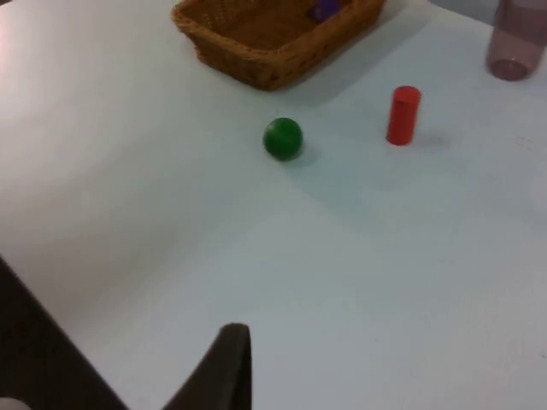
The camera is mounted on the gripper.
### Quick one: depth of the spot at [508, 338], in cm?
about 42.5cm

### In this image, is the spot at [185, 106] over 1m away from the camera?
no

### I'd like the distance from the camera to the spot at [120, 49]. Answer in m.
about 0.748m

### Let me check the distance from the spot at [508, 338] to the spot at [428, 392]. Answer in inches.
about 3.3in

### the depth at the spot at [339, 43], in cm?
about 70.1cm

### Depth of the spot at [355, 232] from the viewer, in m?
about 0.504m

